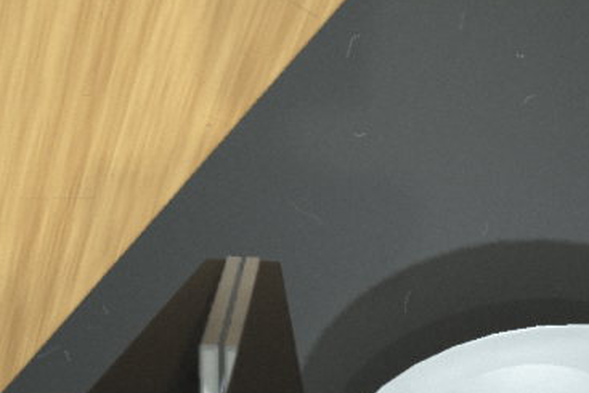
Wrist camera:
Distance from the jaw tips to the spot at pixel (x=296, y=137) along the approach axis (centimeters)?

10.5 cm

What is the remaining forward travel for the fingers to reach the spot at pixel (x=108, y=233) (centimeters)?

11.1 cm

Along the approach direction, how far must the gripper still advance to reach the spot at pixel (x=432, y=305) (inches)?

4.5 in

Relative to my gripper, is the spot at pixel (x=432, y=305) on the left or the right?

right

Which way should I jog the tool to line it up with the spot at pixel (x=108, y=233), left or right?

left

